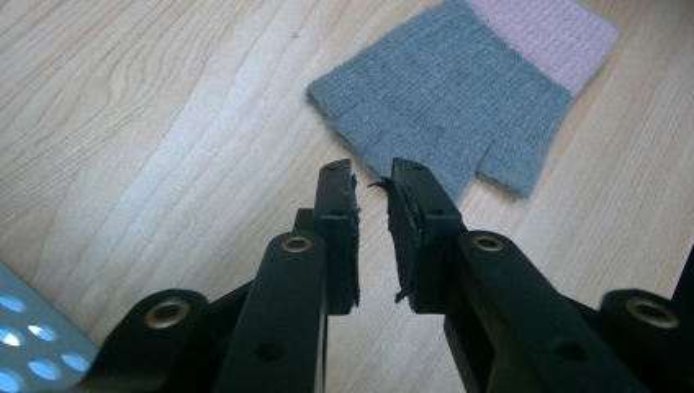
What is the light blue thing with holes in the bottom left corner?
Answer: Part of a perforated basket or tray
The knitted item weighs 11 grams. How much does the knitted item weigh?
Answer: 11 grams
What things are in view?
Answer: A fingerless glove, a light blue object with holes, a black gripper
Distance from the pink-cuffed glove @ [459, 105] to the spot at pixel [500, 264]?
Answer: 0.134 m
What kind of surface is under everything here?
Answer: A light wood-grain surface
